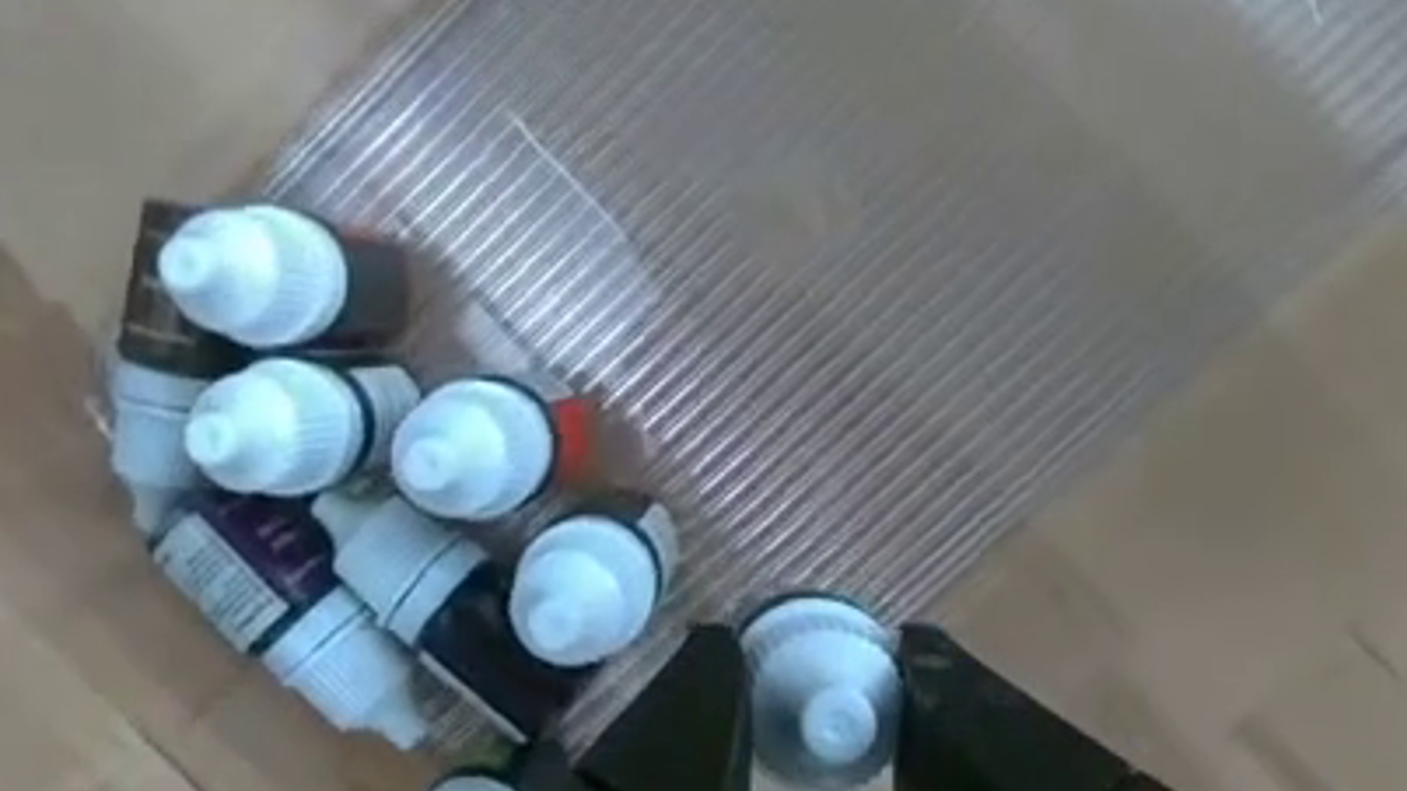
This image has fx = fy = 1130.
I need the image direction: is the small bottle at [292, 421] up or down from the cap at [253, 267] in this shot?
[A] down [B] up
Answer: A
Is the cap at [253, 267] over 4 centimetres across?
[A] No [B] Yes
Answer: A
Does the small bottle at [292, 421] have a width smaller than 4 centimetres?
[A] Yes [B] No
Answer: A
